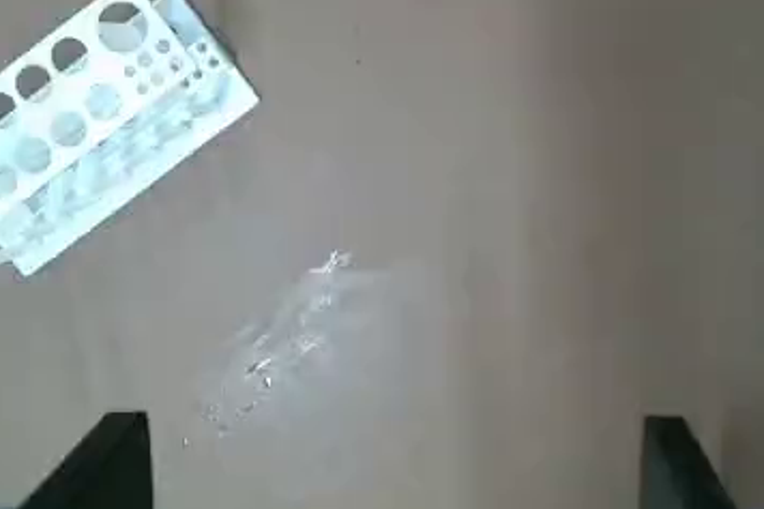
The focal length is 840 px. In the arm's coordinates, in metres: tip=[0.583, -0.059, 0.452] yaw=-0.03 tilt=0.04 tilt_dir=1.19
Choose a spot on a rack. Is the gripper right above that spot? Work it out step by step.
Rack: at (54, 157)
Spot straight below the gripper: (436, 173)
Gap right in the picture ≈ -0.231 m
Gap up in the picture ≈ 0.021 m
Picture right, in the arm's axes = (cos(yaw), sin(yaw)) = (cos(-0.03), sin(-0.03)) = (1.000, -0.030)
Picture up, in the arm's axes = (-sin(yaw), cos(yaw)) = (0.030, 1.000)
Move = gap right × picture right + gap up × picture up = -0.231 × (1.000, -0.030) + 0.021 × (0.030, 1.000) = (-0.230, 0.028) m
Target = tip + move = (0.583, -0.059) + (-0.230, 0.028) = (0.353, -0.031) m
Length of the move = √((-0.230)² + 0.028²) = 0.232 m
Lined up (within 0.02 m)? 0.232 ≥ 0.02, so no
